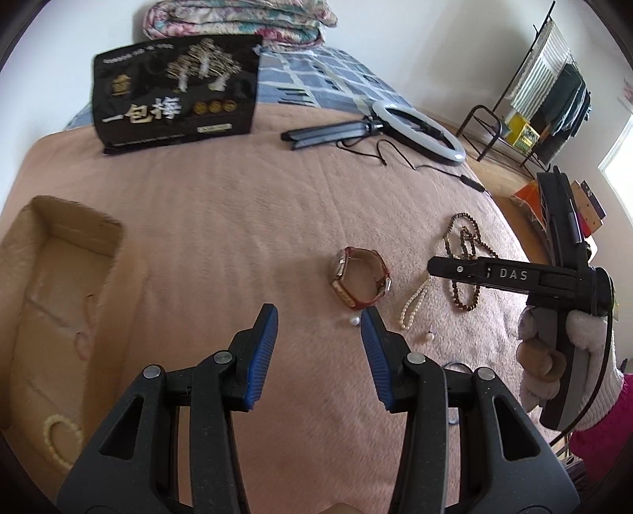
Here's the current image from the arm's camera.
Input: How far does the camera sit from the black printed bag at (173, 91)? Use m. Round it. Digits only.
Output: 0.22
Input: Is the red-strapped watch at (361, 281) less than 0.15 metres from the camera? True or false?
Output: false
